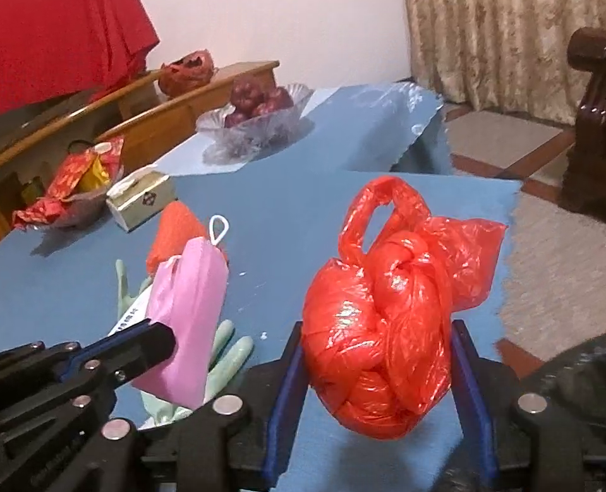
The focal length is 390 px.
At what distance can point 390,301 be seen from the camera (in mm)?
105

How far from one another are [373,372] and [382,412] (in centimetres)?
1.3

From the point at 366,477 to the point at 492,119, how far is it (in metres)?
2.172

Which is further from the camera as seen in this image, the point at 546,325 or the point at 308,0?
the point at 308,0

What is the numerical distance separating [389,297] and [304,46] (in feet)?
7.180

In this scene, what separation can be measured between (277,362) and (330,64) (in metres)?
2.297

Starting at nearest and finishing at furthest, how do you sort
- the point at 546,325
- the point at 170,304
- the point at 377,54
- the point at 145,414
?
the point at 170,304, the point at 145,414, the point at 546,325, the point at 377,54

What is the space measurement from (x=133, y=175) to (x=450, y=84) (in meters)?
2.207

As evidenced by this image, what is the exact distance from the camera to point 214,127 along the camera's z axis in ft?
2.512

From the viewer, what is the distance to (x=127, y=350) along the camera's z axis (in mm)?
160

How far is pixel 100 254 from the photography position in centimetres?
62.2

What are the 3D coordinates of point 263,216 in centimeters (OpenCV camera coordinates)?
(-5.6, -4.1, 55.0)

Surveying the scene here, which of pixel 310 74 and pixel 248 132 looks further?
pixel 310 74

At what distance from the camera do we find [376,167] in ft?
2.532

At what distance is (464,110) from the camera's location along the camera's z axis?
7.060ft

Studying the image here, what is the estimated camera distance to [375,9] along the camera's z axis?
2.104 meters

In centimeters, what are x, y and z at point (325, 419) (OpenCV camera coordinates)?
(1.3, 13.2, 27.7)

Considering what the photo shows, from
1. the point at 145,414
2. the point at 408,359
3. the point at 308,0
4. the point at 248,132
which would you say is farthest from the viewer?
the point at 308,0

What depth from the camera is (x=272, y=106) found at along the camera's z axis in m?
0.768

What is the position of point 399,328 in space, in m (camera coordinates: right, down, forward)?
(0.025, 0.022, 0.100)

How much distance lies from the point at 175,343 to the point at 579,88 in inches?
85.69

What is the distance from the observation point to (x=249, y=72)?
4.953ft

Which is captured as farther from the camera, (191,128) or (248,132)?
(191,128)
